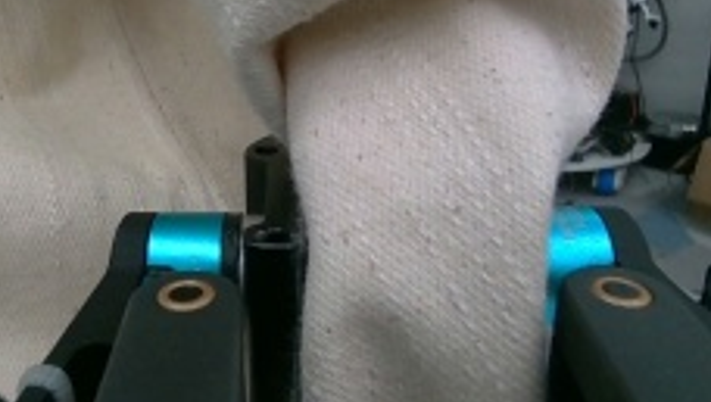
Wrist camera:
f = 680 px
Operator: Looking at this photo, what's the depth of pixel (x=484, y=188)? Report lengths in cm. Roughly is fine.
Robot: The camera is 7cm from pixel (x=484, y=188).
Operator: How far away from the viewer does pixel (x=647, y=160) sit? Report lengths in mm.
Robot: Depth: 3199mm.
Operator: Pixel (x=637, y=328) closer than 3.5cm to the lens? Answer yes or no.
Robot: no
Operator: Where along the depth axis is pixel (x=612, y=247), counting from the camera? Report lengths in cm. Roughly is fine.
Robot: I'd estimate 9cm.
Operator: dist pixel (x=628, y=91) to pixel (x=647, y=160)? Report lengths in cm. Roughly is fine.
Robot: Somewhere around 35cm.
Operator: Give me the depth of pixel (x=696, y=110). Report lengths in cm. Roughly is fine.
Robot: 319cm or so.
